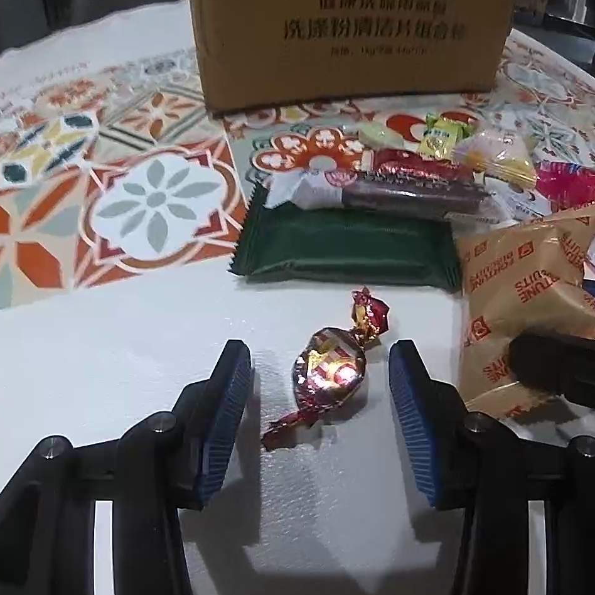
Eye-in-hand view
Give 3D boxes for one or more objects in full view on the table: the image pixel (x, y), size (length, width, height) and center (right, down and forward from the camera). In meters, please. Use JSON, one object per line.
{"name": "shiny red wrapped candy", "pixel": [331, 366], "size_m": [0.061, 0.019, 0.018], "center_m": [0.011, 0.024, 0.124]}

